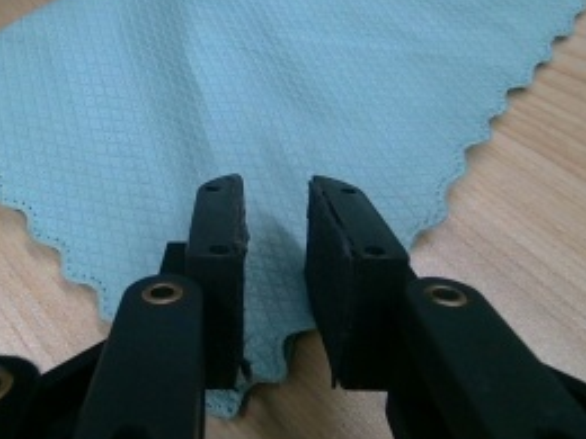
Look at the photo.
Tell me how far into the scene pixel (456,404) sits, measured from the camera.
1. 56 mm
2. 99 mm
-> 1
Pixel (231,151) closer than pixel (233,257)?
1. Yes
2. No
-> 2
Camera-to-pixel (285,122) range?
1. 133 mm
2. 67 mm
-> 1
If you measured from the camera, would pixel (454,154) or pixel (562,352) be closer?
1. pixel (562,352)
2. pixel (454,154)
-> 1
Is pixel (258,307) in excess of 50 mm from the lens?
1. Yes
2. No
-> 1
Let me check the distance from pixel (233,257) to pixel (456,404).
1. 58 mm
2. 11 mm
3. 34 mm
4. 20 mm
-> 3
